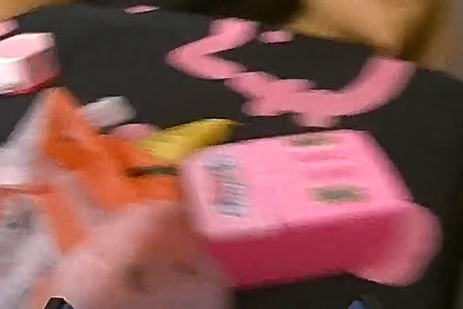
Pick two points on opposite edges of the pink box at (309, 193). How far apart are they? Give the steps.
Actual span: about 8.2 cm
Opposite edges: (309, 134), (311, 278)
Apparent span = sqrt((311 - 309)^2 + (278 - 134)^2) = 144 px
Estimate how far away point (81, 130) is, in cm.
26.5
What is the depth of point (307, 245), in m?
0.27
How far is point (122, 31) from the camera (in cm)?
55.2
